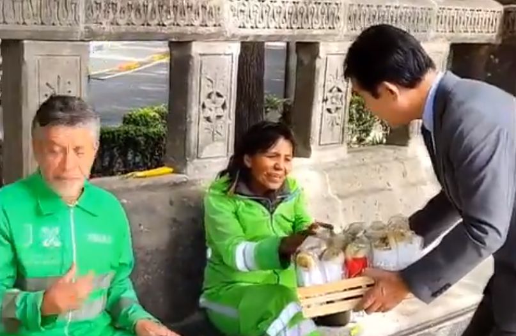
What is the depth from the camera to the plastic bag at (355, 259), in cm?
275.6
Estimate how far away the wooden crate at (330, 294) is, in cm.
257.8
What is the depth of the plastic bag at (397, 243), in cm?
273.4
